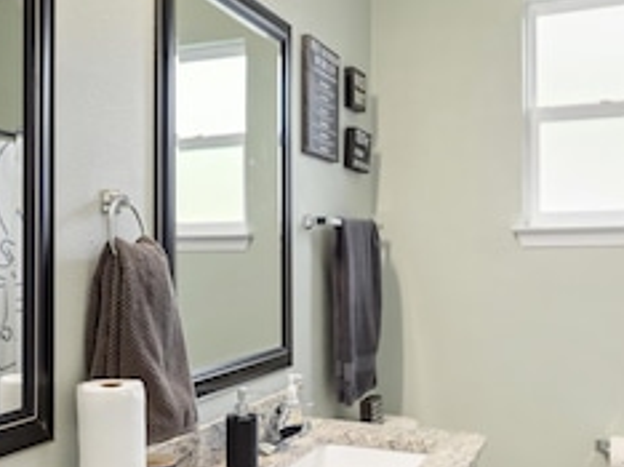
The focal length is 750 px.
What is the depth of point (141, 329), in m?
1.354
